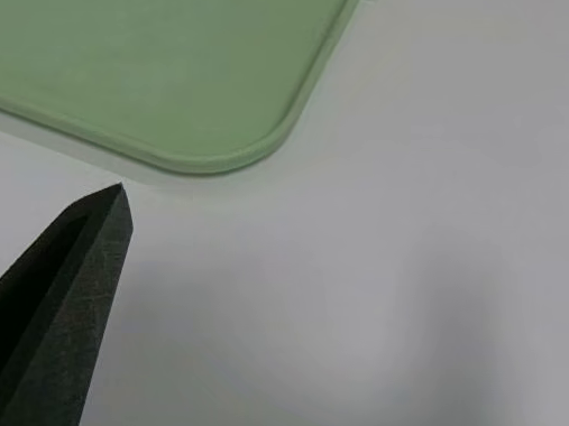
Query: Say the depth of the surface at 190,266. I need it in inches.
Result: I'd say 9.0 in.
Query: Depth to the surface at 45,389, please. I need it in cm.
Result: The surface at 45,389 sits about 8.7 cm away.
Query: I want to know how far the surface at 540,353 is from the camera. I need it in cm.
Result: Approximately 21.5 cm.
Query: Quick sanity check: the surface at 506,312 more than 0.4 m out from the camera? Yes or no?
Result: no
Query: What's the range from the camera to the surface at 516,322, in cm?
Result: 22.0 cm from the camera.
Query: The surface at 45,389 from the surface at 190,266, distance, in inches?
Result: About 5.5 in.
